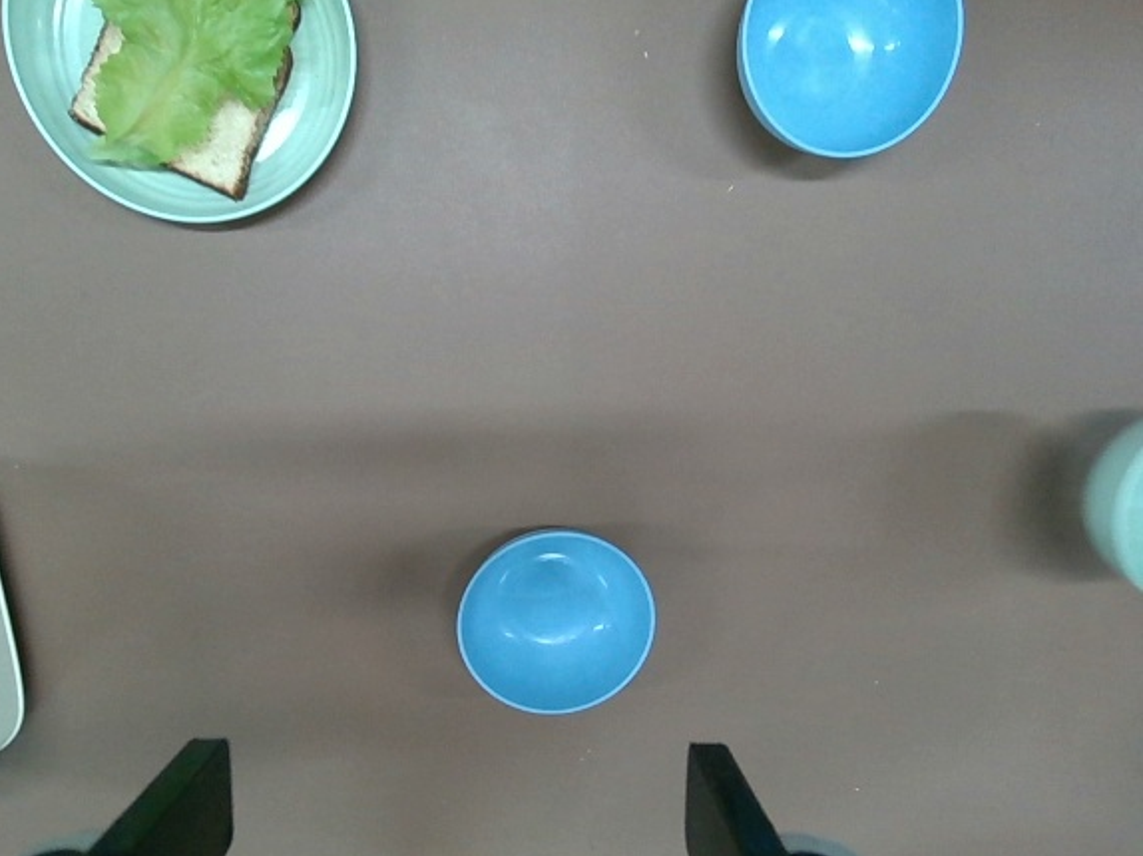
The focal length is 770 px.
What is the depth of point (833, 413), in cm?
55.2
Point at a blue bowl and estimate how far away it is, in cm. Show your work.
Pixel: (556, 622)
Edge pixels: (457, 622), (656, 622)
Size in the image = 656 - 457 = 199 px
Real size ≈ 13.7 cm
Distance = focal length · real size / size in the image = 770 · 13.7 / 199 = 53.0 cm
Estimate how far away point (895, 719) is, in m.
0.620
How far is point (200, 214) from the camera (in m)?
0.476
